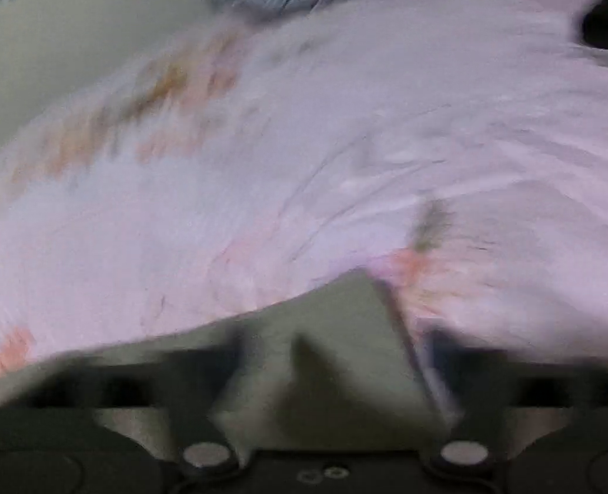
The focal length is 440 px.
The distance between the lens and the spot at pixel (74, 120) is 77.3cm.
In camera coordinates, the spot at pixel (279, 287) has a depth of 22.6cm.
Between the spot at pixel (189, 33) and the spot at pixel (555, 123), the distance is 106.1cm.
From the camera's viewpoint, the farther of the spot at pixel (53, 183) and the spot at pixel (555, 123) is the spot at pixel (53, 183).
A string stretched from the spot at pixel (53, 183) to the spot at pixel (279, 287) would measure 44.5cm.
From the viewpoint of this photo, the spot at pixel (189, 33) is 105.3cm away.
